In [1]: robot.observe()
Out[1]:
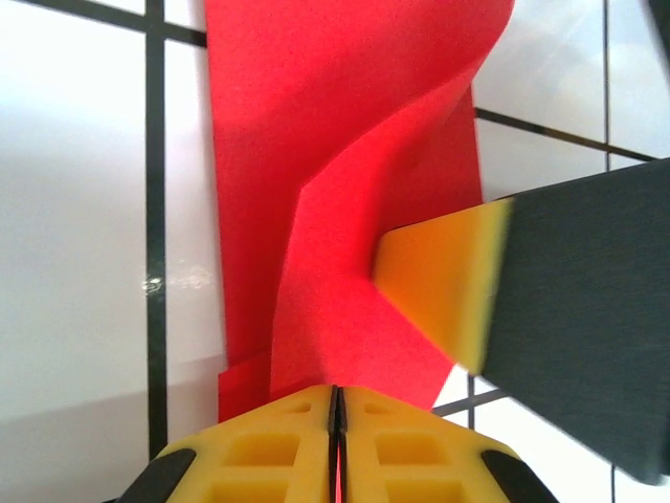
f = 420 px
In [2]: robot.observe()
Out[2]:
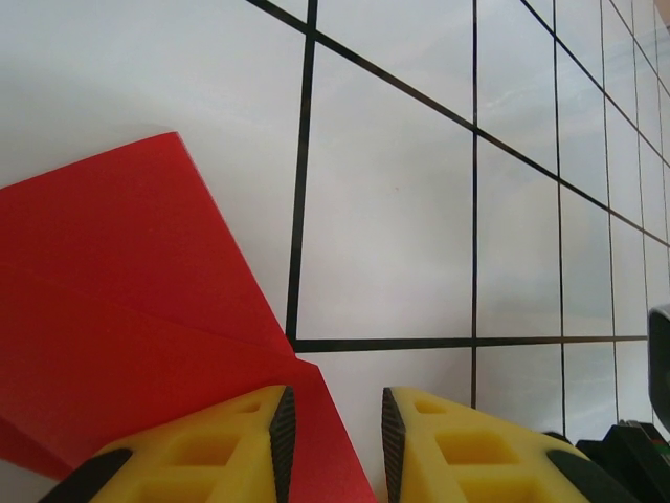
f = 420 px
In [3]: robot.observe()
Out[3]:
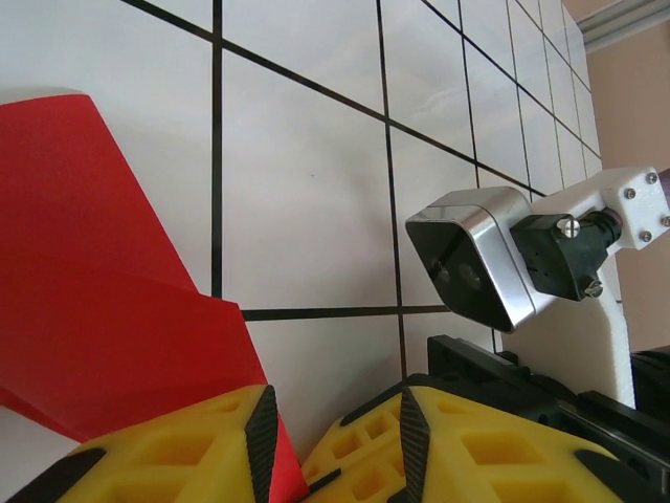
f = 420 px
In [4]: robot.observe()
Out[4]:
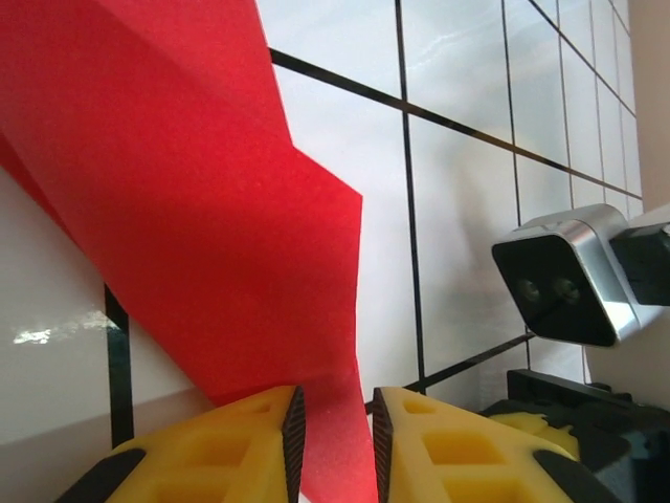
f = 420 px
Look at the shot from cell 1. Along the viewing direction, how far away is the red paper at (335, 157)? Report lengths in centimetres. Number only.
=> 11
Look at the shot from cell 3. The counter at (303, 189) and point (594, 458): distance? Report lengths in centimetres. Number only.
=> 13
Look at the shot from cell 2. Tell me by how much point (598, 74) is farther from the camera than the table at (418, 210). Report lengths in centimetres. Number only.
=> 17
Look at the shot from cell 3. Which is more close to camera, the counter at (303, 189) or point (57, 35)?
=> point (57, 35)
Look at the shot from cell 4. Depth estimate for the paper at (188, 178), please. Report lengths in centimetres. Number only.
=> 8
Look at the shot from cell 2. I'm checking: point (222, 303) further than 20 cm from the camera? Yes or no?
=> no
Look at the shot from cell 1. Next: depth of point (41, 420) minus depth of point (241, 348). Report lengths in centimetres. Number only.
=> -2
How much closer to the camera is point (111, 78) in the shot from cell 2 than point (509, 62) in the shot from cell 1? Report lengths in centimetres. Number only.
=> 6
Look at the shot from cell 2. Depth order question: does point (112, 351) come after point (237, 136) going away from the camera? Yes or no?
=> no
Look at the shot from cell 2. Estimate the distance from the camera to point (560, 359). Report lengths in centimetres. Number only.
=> 24
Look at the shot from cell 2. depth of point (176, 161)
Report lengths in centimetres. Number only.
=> 10
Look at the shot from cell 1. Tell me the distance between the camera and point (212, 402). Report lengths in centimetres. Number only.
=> 9
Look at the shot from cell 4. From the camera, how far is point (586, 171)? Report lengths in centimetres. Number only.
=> 32
